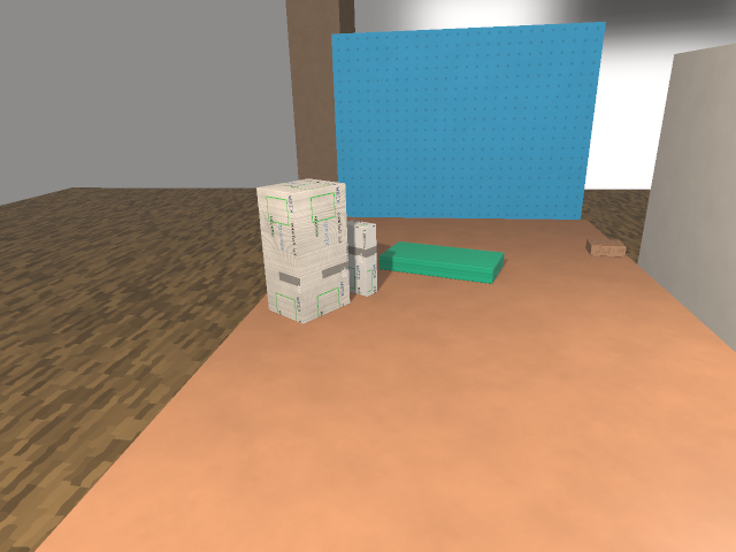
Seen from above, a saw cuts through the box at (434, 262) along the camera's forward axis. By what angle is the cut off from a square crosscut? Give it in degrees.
25 deg
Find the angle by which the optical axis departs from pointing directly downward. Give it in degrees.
70 deg
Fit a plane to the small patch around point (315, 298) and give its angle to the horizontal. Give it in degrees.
90 deg
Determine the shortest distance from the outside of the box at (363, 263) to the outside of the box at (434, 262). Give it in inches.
4 inches
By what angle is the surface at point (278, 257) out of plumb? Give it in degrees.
0 deg
